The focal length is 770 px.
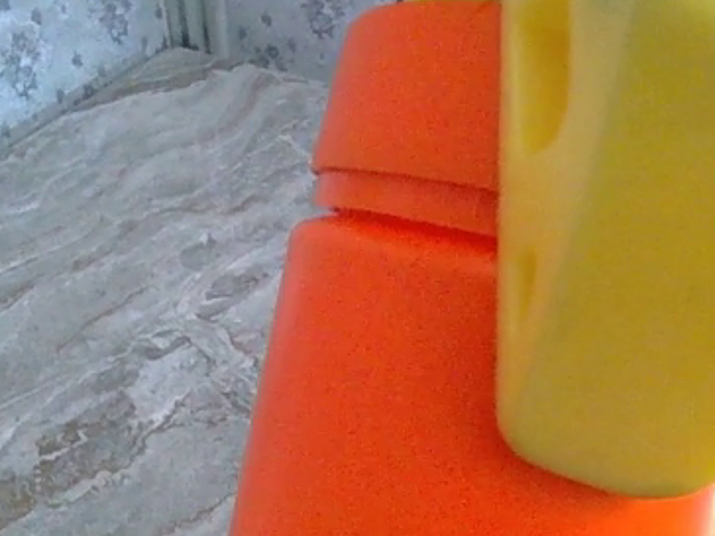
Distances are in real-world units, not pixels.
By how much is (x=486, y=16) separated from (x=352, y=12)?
2.233 ft

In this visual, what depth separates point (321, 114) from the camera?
25.04 inches

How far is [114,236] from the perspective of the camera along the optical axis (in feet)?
1.647

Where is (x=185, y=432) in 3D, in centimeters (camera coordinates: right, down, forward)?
(-8.4, 8.2, 37.9)

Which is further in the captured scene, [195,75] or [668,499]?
[195,75]

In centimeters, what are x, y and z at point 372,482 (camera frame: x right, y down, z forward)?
(0.1, 1.8, 6.4)

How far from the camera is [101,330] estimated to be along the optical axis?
434 millimetres

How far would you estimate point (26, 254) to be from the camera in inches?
19.09

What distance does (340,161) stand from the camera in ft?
0.227

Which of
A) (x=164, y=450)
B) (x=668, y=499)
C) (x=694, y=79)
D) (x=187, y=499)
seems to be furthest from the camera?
(x=164, y=450)

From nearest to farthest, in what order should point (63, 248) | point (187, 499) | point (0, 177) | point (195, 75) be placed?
point (187, 499) → point (63, 248) → point (0, 177) → point (195, 75)

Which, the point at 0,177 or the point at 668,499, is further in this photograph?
the point at 0,177

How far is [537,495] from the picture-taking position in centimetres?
6.0

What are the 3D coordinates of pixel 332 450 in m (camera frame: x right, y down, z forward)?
(-0.002, 0.016, 0.066)

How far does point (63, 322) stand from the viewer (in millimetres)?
438

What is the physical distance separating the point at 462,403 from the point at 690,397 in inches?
0.76

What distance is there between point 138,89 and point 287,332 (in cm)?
63.1

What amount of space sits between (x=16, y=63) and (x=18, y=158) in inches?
3.30

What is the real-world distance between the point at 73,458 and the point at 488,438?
34.5 centimetres

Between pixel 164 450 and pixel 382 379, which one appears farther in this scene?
pixel 164 450

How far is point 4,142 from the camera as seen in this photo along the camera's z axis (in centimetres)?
60.8

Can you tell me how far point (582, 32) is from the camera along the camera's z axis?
1.66 inches

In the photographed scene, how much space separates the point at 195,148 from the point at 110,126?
74mm
